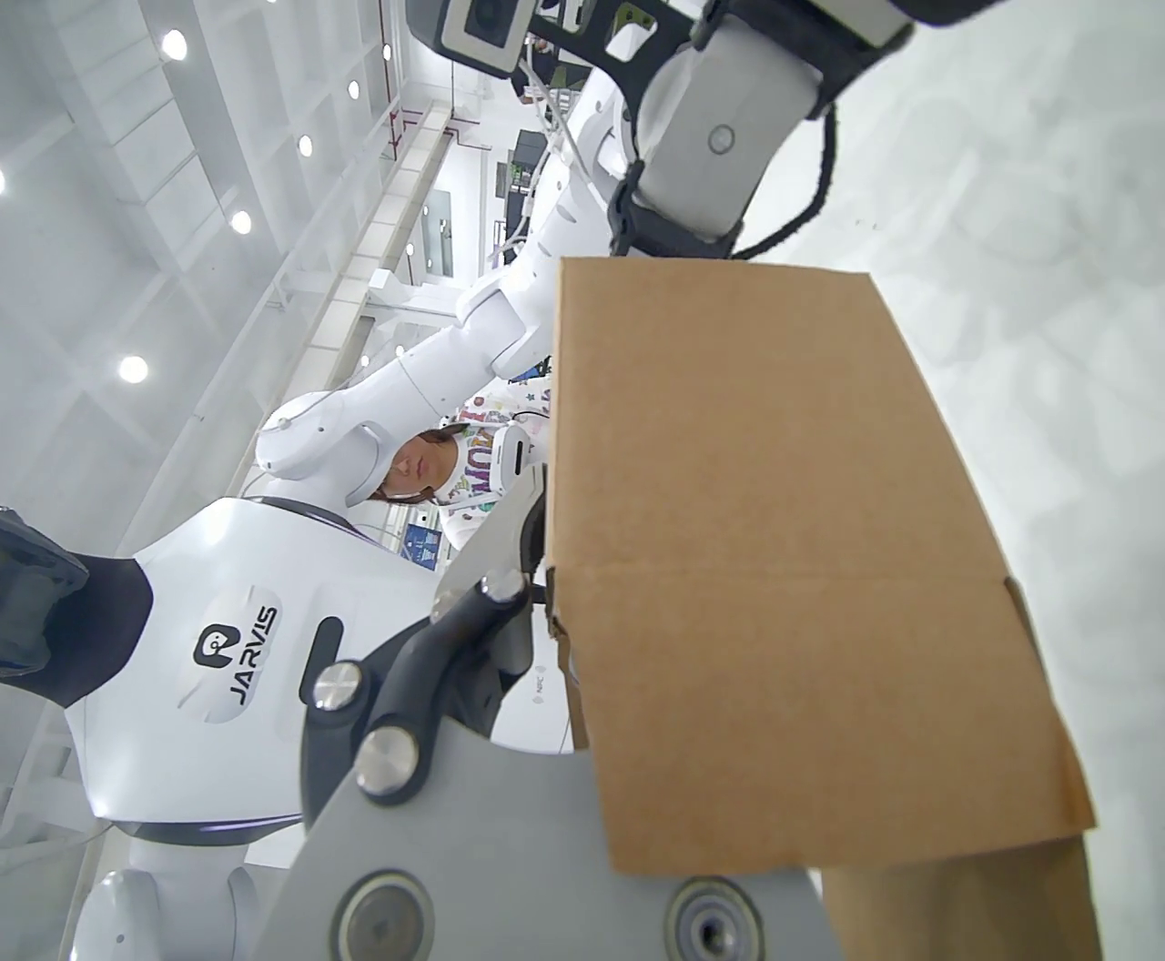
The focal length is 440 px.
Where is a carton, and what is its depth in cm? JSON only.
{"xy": [764, 547], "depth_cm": 6.6}
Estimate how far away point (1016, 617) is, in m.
0.062
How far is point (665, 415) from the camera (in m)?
0.080
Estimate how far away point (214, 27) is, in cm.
364.4
